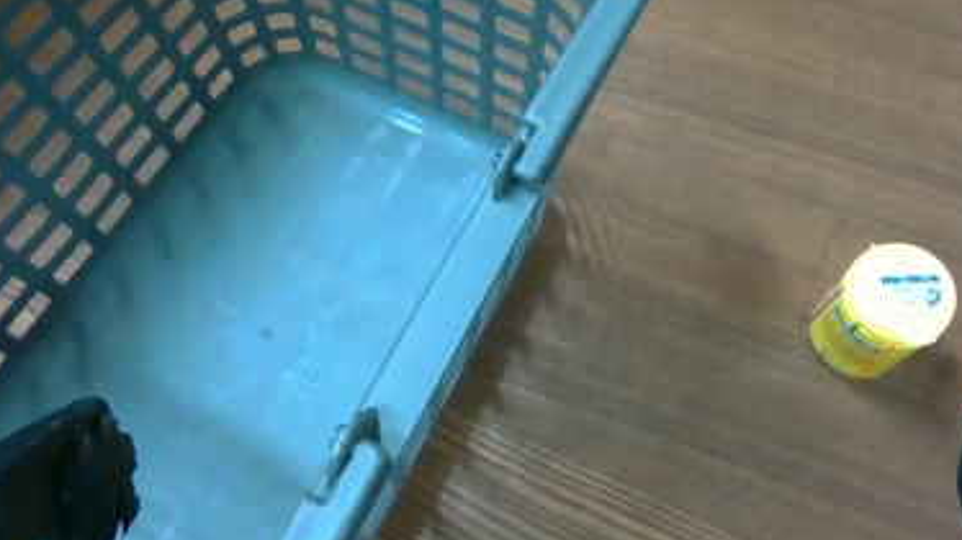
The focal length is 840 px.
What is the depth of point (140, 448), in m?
0.46
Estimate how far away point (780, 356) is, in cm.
52.1
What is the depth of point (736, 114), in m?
0.61
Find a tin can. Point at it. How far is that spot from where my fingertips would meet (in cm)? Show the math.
Where the fingertips would meet: at (537, 443), depth: about 9.5 cm
Tin can: at (886, 309), depth: about 44.4 cm
Ahead = object depth - fingertip depth = 44.4 - 9.5 = 34.9 cm
Right of the fingertips: about 18.2 cm
Down from the fingertips: about 5.2 cm
Straight-line distance = sqrt(ahead^2 + right^2 + down^2) = sqrt(34.9^2 + 18.2^2 + 5.2^2) = 39.7 cm
